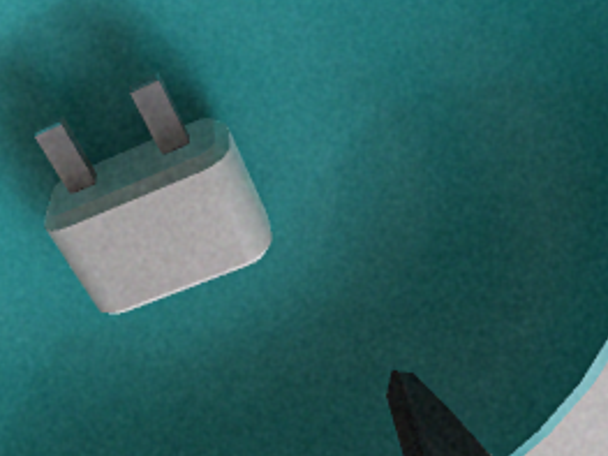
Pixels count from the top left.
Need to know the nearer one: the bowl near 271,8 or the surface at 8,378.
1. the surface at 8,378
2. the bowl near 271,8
2.

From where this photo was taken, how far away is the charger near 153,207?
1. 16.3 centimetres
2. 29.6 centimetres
1.

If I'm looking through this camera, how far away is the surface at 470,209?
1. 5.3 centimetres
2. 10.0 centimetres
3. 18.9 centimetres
3.

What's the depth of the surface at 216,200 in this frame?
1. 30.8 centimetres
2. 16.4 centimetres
2.

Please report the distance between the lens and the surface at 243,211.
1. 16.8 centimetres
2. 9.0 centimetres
1.

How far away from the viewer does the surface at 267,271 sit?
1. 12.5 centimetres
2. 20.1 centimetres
2.

